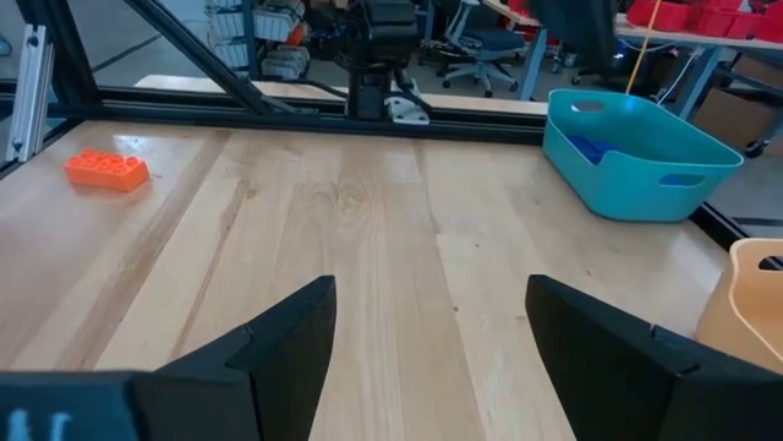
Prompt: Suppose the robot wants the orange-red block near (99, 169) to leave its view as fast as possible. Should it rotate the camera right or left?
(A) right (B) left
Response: A

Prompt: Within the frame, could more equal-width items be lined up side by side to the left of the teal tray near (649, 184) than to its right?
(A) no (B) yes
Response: B

